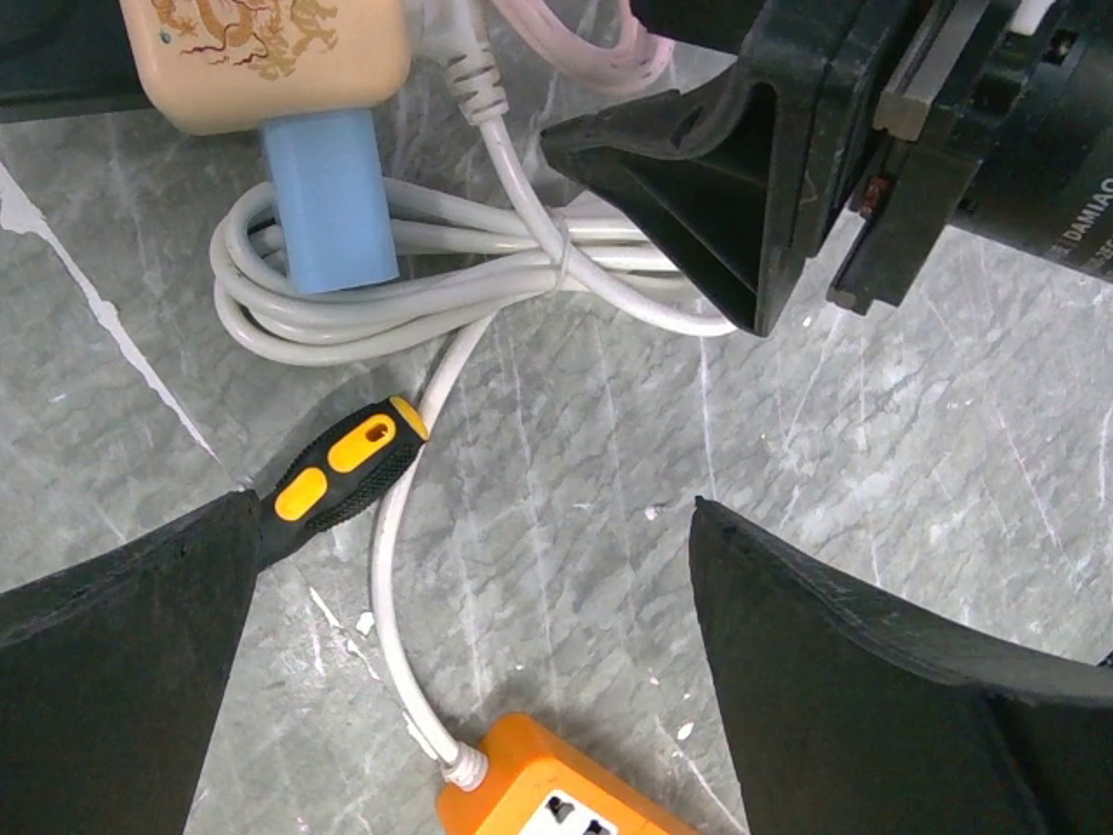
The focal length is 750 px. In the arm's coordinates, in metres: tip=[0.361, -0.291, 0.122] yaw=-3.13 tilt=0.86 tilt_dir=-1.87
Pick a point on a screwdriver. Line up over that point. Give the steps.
Screwdriver: pixel (348, 461)
Spot straight below the gripper: (393, 457)
Gap right in the picture ≈ -0.013 m
Gap up in the picture ≈ -0.001 m
Picture right, in the arm's axes = (cos(yaw), sin(yaw)) = (cos(-3.13), sin(-3.13)) = (-1.000, -0.012)
Picture up, in the arm's axes = (-sin(yaw), cos(yaw)) = (0.012, -1.000)
Move = gap right × picture right + gap up × picture up = -0.013 × (-1.000, -0.012) + (-0.001) × (0.012, -1.000) = (0.013, 0.001) m
Goal = tip + move = (0.361, -0.291) + (0.013, 0.001) = (0.374, -0.290) m
Length of the move = √(0.013² + 0.001²) = 0.013 m
Lined up before moving (within 0.02 m)? 0.013 < 0.02, so yes
